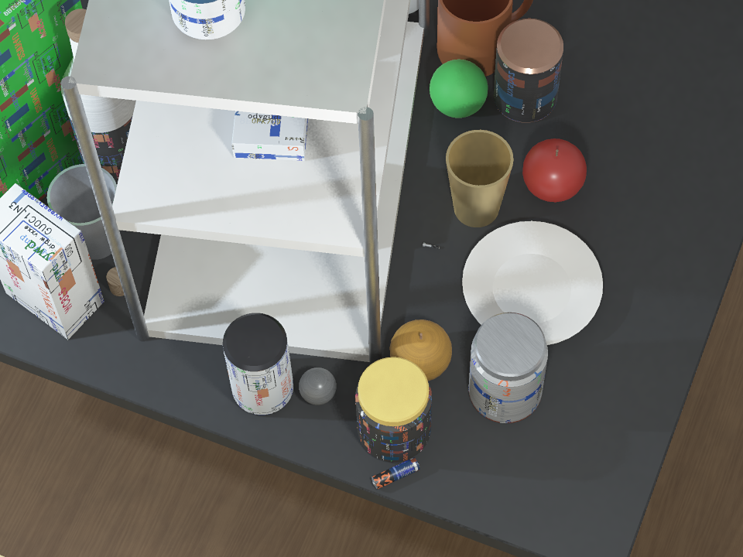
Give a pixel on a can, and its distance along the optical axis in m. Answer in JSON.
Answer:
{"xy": [528, 70], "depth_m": 2.085}

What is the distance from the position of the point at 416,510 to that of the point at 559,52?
532 millimetres

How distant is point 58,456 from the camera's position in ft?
9.701

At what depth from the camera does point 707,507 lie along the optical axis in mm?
2899

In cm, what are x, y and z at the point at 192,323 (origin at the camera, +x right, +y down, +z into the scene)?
(-19.4, 4.9, 205.3)

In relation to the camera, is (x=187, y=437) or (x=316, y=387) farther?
(x=187, y=437)

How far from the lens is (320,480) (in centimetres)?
200.8

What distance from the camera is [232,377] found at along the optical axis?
1958 millimetres

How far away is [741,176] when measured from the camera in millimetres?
2144

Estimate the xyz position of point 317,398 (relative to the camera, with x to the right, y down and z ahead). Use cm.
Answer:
(-5.7, 12.6, 199.8)

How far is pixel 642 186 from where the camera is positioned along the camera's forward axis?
2.141 metres

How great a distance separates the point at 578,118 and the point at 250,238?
20.59 inches

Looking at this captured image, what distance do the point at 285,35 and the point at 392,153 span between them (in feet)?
1.724

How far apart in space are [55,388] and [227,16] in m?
1.505

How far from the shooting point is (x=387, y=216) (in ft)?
6.921

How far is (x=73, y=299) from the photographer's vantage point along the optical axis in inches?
79.47

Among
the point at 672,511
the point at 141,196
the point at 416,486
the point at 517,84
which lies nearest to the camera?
the point at 141,196

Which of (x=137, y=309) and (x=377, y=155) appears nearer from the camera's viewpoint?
(x=377, y=155)
